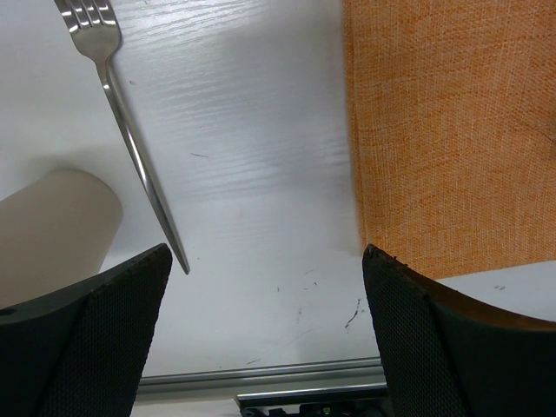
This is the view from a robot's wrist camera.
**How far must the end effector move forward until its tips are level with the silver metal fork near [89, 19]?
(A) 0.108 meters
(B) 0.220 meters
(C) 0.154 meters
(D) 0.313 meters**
(A)

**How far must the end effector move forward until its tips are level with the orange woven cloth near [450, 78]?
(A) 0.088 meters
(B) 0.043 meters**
(A)

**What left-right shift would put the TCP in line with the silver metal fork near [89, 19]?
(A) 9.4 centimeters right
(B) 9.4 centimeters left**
(B)

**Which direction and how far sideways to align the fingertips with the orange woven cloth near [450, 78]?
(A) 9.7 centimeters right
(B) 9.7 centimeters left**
(A)

